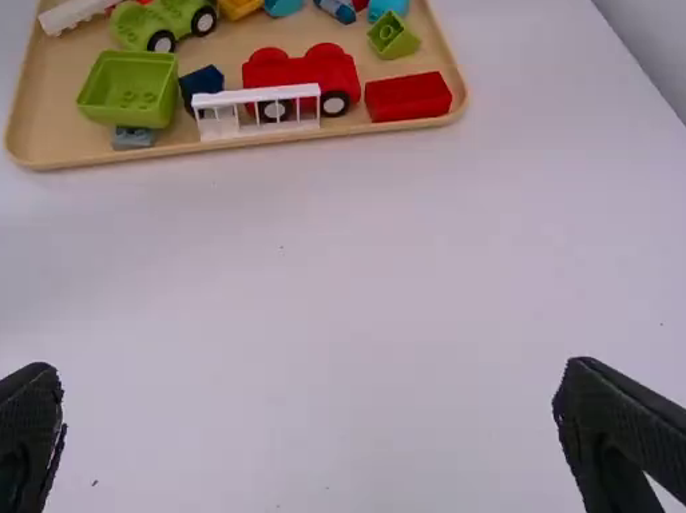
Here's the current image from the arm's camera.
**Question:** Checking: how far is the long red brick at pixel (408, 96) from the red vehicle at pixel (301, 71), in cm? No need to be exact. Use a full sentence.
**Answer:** The segment joining the long red brick at pixel (408, 96) and the red vehicle at pixel (301, 71) has a length of 9 cm.

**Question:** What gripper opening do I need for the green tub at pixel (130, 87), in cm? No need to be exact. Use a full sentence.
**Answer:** The green tub at pixel (130, 87) is approximately 7 cm in width.

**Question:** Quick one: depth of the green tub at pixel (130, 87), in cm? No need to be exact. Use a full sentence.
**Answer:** The range from the camera to the green tub at pixel (130, 87) is 42 cm.

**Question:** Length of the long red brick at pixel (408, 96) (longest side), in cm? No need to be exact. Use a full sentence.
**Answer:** The maximum extent of the long red brick at pixel (408, 96) is roughly 7 cm.

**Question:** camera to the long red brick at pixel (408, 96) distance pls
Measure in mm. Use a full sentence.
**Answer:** From where the picture was taken, the long red brick at pixel (408, 96) is about 421 mm away.

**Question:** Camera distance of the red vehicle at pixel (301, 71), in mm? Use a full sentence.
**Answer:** Relative to the camera, the red vehicle at pixel (301, 71) sits at a depth of 429 mm.

